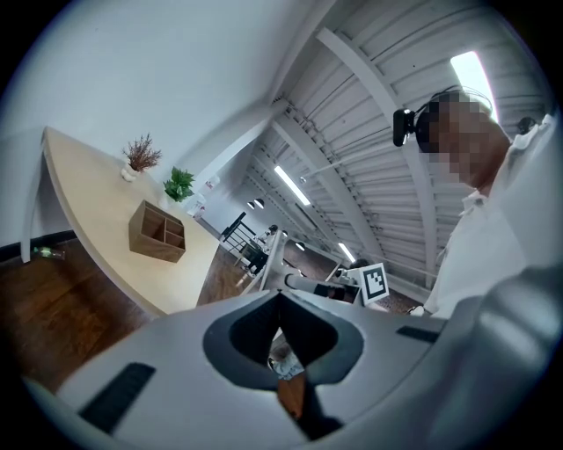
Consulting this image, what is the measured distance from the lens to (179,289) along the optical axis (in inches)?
13.42

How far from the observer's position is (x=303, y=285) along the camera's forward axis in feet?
0.688

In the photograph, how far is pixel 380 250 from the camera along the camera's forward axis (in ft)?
10.570

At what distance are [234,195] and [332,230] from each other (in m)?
3.673

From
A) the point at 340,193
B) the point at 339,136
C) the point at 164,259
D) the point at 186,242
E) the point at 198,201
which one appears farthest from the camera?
the point at 340,193

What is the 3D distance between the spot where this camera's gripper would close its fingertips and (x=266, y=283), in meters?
0.117

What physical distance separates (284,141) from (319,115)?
1.176 metres

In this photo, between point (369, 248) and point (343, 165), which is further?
point (369, 248)

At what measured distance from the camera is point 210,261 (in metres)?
0.700

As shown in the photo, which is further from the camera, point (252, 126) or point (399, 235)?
point (399, 235)

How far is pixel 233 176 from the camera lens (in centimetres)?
424.7

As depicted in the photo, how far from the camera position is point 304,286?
0.209 m

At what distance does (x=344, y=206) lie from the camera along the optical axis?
255.2cm

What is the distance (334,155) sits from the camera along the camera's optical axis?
211.5cm

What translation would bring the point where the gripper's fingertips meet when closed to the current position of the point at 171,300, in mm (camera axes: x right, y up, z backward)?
(-313, -158, -168)

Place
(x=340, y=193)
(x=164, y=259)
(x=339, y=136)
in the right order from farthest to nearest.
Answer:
1. (x=340, y=193)
2. (x=339, y=136)
3. (x=164, y=259)

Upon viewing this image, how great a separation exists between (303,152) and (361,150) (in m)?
0.965

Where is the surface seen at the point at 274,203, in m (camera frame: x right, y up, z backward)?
(-0.213, 0.765, -4.743)

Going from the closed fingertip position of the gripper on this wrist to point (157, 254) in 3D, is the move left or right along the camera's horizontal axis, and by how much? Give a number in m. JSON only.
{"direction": "left", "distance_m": 0.430}

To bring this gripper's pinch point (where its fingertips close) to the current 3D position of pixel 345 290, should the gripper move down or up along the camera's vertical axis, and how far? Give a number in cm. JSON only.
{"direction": "down", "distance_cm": 6.0}

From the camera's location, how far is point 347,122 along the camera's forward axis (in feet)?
4.842

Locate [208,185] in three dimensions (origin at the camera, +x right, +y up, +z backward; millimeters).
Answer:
(-1302, 696, -2159)

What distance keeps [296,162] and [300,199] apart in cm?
91.5

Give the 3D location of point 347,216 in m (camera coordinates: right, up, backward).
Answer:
(1.450, 0.173, -2.692)

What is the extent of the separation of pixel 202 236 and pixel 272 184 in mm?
3944

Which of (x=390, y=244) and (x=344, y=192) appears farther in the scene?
(x=390, y=244)

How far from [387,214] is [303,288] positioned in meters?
2.921
